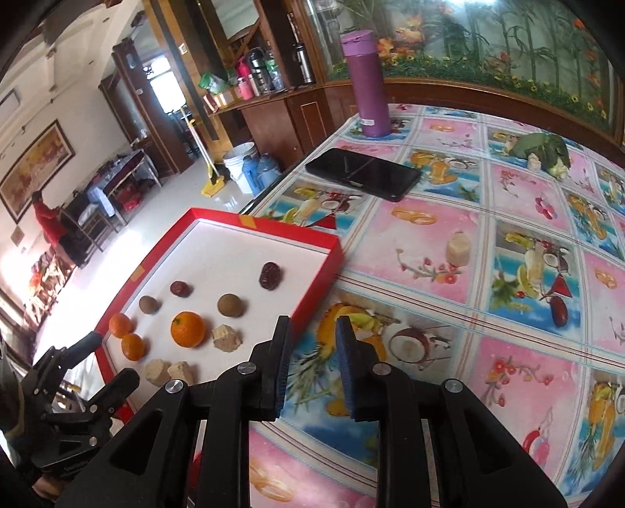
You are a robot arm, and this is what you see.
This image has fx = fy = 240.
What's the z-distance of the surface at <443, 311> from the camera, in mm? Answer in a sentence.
Measured from the camera, the surface at <443, 311> is 181 millimetres away.

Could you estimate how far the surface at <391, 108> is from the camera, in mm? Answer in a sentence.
Relative to the camera, the surface at <391, 108> sits at a depth of 482 millimetres.

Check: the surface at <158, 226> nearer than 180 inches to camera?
yes

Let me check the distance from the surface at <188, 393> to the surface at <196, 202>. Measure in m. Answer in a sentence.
The Euclidean distance from the surface at <188, 393> to the surface at <196, 202> measures 2.518 metres.

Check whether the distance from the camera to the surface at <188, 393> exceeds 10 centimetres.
no

